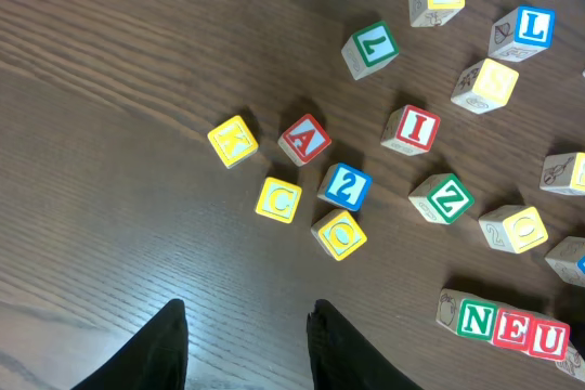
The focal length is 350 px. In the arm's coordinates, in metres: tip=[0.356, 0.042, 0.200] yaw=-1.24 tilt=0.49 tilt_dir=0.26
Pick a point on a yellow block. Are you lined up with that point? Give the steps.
Yellow block: pixel (232, 139)
Spot straight below the gripper: (234, 242)
Offset right in the image ~ -0.002 m
Offset up in the image ~ 0.083 m
Image right, in the arm's axes = (cos(yaw), sin(yaw)) = (cos(-1.24), sin(-1.24)) = (0.325, -0.946)
Image up, in the arm's axes = (-sin(yaw), cos(yaw)) = (0.946, 0.325)
Move = offset right * image right + offset up * image up = -0.002 * (0.325, -0.946) + 0.083 * (0.946, 0.325) = (0.078, 0.029) m
Target = tip + move = (0.356, 0.042) + (0.078, 0.029) = (0.434, 0.071) m
Length of the move = sqrt(0.078**2 + 0.029**2) = 0.083 m
Lined up (within 0.02 m)? 0.083 >= 0.02, so no
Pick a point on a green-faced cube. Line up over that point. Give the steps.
Green-faced cube: pixel (368, 52)
Spot straight below the gripper: (234, 242)
Offset right in the image ~ 0.104 m
Offset up in the image ~ 0.153 m
Image right, in the arm's axes = (cos(yaw), sin(yaw)) = (cos(-1.24), sin(-1.24)) = (0.325, -0.946)
Image up, in the arm's axes = (-sin(yaw), cos(yaw)) = (0.946, 0.325)
Move = offset right * image right + offset up * image up = 0.104 * (0.325, -0.946) + 0.153 * (0.946, 0.325) = (0.179, -0.049) m
Target = tip + move = (0.356, 0.042) + (0.179, -0.049) = (0.535, -0.007) m
Length of the move = sqrt(0.179**2 + (-0.049)**2) = 0.186 m
Lined up before moving (within 0.02 m)? 0.186 >= 0.02, so no
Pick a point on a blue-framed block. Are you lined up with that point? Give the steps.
Blue-framed block: pixel (544, 43)
Spot straight below the gripper: (234, 242)
Offset right in the image ~ 0.246 m
Offset up in the image ~ 0.163 m
Image right, in the arm's axes = (cos(yaw), sin(yaw)) = (cos(-1.24), sin(-1.24)) = (0.325, -0.946)
Image up, in the arm's axes = (-sin(yaw), cos(yaw)) = (0.946, 0.325)
Move = offset right * image right + offset up * image up = 0.246 * (0.325, -0.946) + 0.163 * (0.946, 0.325) = (0.234, -0.180) m
Target = tip + move = (0.356, 0.042) + (0.234, -0.180) = (0.590, -0.138) m
Length of the move = sqrt(0.234**2 + (-0.180)**2) = 0.295 m
Lined up (within 0.02 m)? 0.295 >= 0.02, so no
